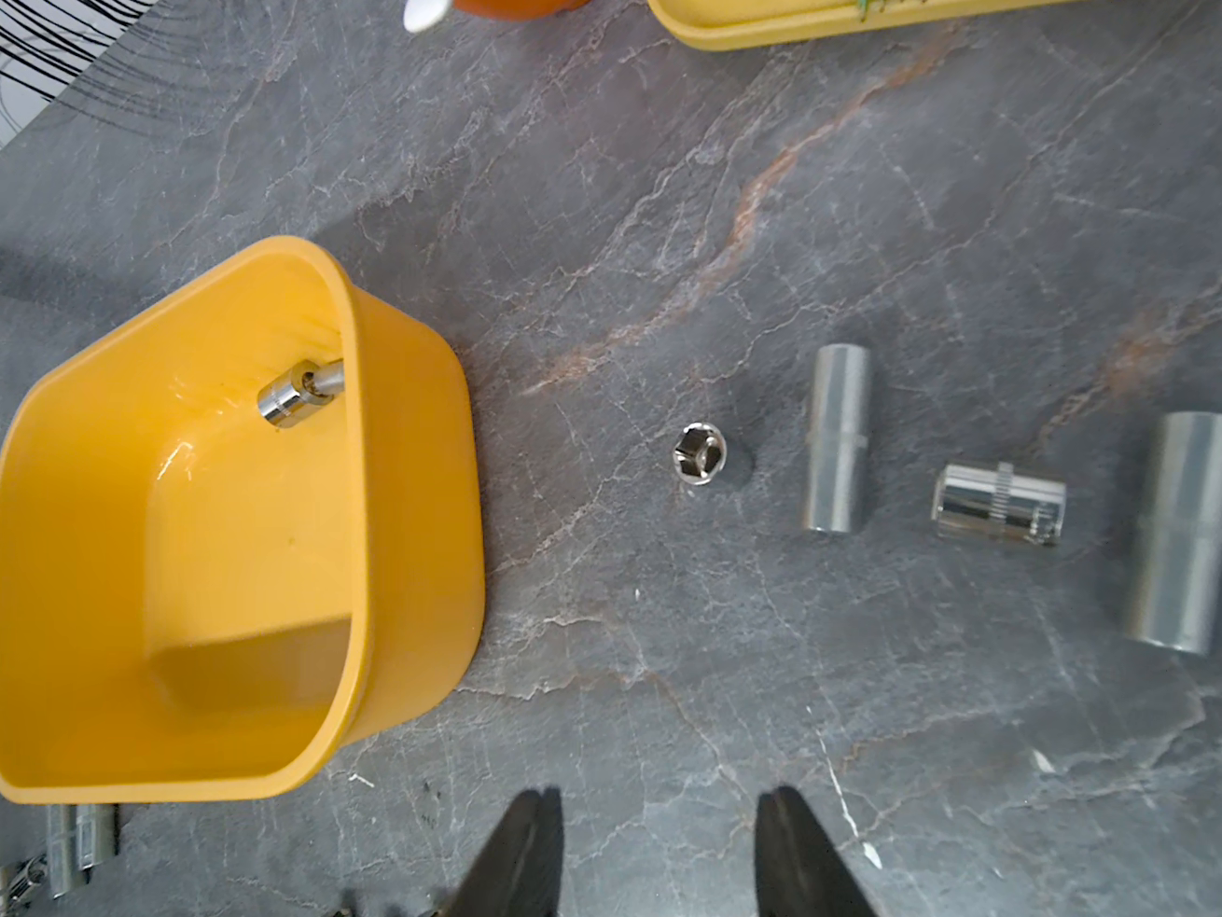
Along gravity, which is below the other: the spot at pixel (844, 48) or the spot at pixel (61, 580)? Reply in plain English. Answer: It's the spot at pixel (844, 48).
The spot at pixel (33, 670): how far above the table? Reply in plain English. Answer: Its height is 5.1 centimeters.
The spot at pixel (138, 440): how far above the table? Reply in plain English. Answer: Its height is 2.4 centimeters.
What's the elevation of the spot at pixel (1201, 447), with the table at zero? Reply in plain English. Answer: It's 1.5 centimeters up.
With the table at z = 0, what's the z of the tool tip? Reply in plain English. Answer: I'd estimate 9.3 centimeters.
